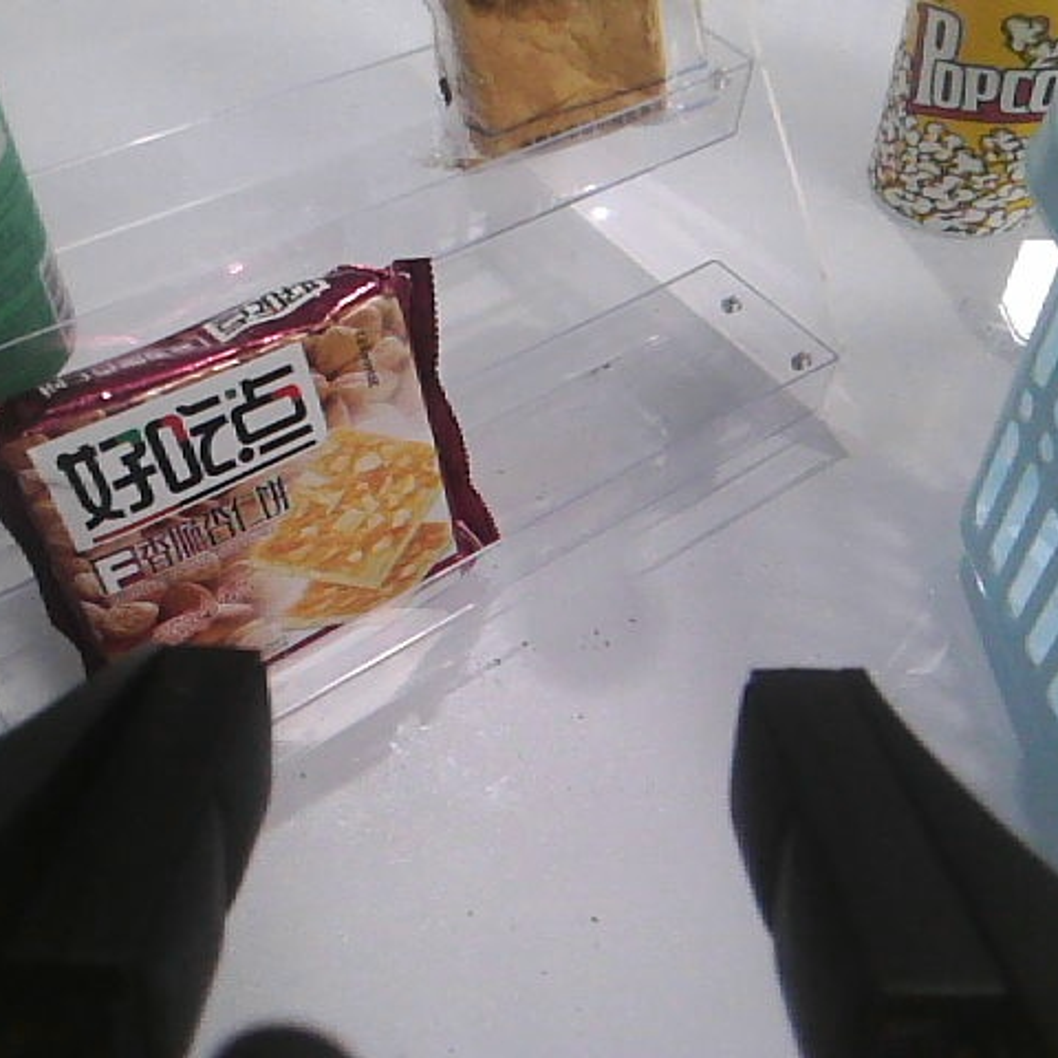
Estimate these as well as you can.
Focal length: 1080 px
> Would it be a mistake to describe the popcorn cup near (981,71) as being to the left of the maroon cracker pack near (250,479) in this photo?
yes
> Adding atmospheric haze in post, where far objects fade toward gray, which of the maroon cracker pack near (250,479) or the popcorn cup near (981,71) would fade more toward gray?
the popcorn cup
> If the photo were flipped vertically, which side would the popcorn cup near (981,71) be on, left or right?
right
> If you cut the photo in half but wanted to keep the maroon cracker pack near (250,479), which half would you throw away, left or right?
right
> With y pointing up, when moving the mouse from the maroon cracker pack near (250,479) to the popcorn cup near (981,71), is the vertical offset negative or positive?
positive
